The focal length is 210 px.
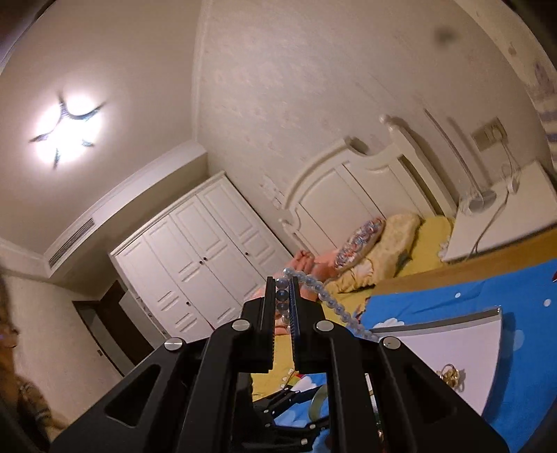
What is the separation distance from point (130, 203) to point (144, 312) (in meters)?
1.291

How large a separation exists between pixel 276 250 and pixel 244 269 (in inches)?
17.63

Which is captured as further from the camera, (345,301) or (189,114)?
(189,114)

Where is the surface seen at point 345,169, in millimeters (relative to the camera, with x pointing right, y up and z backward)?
(395, 362, -1211)

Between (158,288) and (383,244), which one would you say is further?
(158,288)

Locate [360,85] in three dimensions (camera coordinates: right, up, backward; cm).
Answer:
(40.5, 72.4, -84.3)

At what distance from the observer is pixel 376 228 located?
1.051m

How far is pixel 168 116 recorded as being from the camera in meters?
1.999

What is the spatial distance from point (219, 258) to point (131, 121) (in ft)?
6.035

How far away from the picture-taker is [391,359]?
57 mm

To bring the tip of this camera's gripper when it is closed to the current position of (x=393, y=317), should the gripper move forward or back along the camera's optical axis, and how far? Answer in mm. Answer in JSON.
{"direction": "forward", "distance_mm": 281}

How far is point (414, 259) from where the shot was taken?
2.701 ft

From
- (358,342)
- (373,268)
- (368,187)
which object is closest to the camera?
(358,342)

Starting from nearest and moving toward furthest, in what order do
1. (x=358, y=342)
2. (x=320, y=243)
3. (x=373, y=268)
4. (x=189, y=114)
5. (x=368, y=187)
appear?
(x=358, y=342) → (x=373, y=268) → (x=368, y=187) → (x=320, y=243) → (x=189, y=114)

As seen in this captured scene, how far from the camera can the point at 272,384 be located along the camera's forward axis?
78.0 cm

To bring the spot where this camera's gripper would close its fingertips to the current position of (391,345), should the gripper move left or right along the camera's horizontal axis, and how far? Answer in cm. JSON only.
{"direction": "right", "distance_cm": 4.0}

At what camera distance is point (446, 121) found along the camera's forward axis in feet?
2.078

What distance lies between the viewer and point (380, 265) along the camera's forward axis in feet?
2.906

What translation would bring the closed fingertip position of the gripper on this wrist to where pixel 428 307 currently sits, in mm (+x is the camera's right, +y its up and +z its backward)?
(298, -119, -207)

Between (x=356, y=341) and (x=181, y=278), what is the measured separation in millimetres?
2400

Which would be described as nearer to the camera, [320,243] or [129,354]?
[320,243]

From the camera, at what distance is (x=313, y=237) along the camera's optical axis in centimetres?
194.7

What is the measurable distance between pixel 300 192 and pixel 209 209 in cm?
126.8

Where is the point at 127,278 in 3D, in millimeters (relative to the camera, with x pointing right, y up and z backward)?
(-1719, -541, -1930)

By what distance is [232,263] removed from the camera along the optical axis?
236.8cm

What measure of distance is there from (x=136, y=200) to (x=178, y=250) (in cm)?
83.1

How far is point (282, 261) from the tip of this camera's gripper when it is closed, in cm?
244.8
